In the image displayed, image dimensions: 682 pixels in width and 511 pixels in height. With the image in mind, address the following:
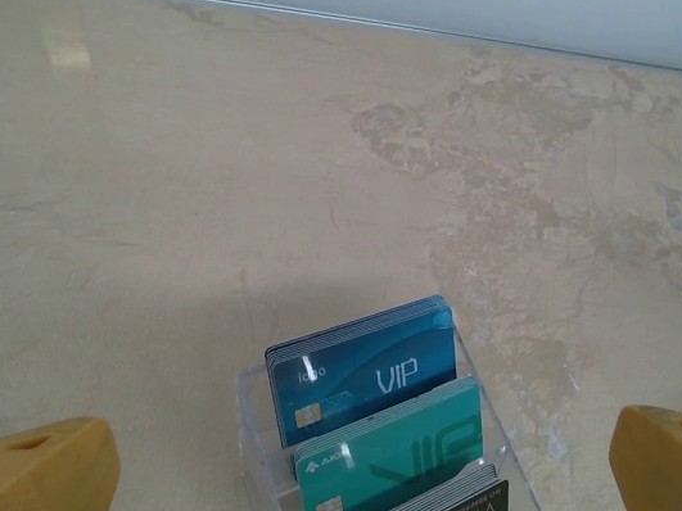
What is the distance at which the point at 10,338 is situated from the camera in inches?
9.94

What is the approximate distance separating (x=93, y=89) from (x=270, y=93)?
13.0 centimetres

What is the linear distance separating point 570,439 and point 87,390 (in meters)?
0.258

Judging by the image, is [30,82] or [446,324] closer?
[446,324]

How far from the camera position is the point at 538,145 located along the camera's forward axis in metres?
0.433

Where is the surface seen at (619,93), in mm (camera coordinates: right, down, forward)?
(296, -172, 517)

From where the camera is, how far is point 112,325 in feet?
0.874

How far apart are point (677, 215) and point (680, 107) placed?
0.604ft

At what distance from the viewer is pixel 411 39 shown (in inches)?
19.46

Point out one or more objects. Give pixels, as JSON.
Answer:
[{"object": "clear plastic stand", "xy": [270, 487]}]

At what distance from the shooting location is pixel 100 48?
395mm

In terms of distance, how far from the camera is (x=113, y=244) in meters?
0.295

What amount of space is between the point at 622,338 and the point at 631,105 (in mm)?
298

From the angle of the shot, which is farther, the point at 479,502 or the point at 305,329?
the point at 305,329

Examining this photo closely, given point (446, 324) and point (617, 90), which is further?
point (617, 90)

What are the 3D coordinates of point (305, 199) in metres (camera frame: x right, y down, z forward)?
(-0.024, -0.038, 0.344)

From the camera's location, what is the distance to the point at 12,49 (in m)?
0.374

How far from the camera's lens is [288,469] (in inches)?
7.55
